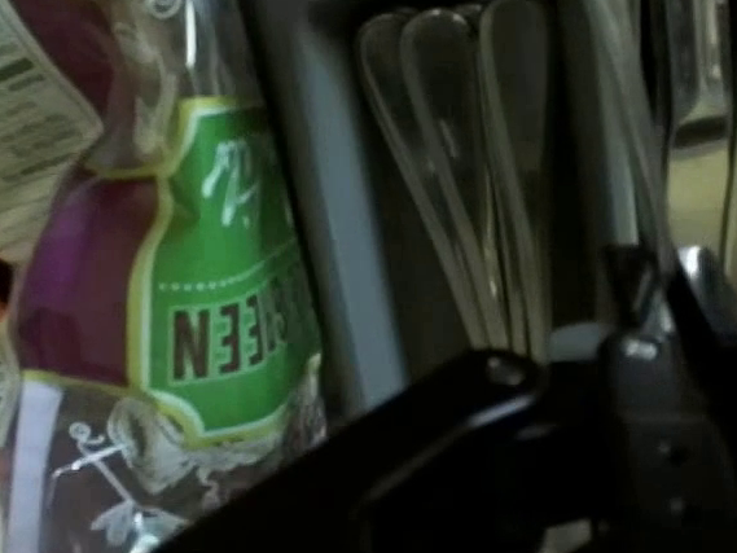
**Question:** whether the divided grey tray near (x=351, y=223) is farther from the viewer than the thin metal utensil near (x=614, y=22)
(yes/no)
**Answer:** Yes

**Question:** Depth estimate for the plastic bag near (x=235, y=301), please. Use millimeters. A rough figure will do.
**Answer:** 174 millimeters

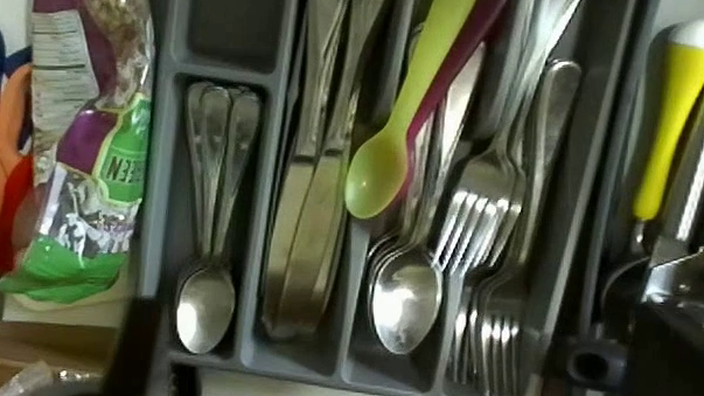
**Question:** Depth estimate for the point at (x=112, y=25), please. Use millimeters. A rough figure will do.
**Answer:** 458 millimeters

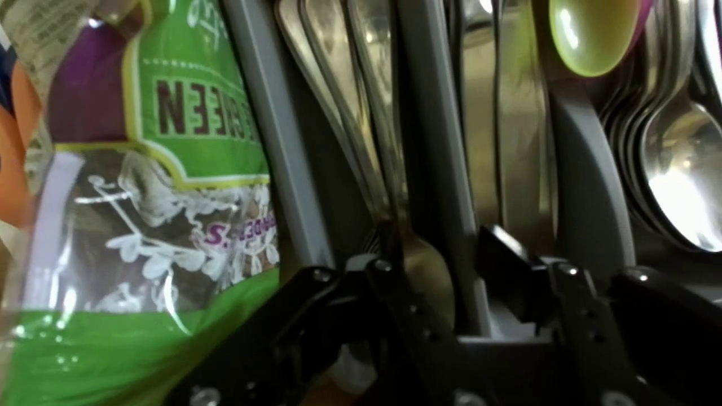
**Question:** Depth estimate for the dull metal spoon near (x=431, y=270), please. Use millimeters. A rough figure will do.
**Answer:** 183 millimeters

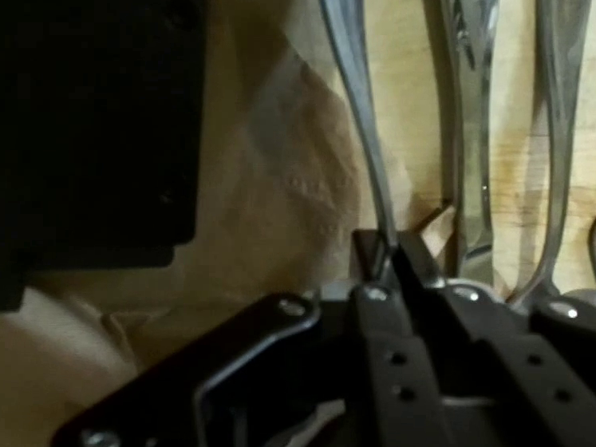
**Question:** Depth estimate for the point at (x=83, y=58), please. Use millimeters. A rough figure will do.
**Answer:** 105 millimeters

